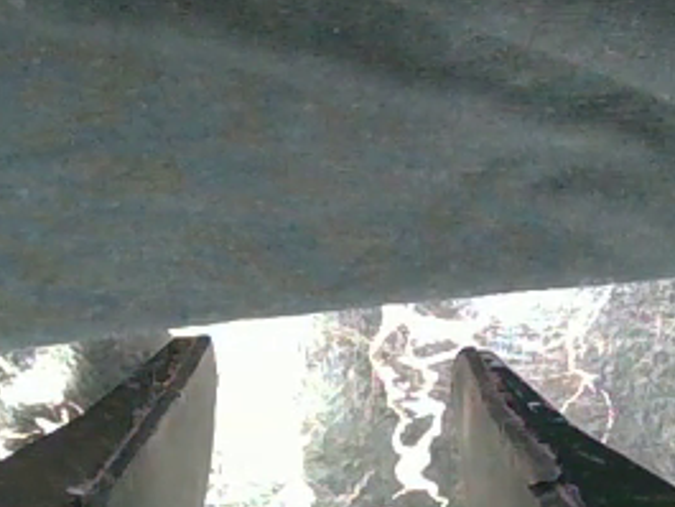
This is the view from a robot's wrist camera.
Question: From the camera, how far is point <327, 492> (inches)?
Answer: 10.7

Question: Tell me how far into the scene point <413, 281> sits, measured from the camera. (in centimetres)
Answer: 20.5

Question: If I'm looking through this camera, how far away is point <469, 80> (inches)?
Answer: 6.8

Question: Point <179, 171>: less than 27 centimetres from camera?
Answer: Yes

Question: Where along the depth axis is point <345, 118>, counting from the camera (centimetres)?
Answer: 17.9

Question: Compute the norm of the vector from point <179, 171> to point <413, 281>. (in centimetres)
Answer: 5.3

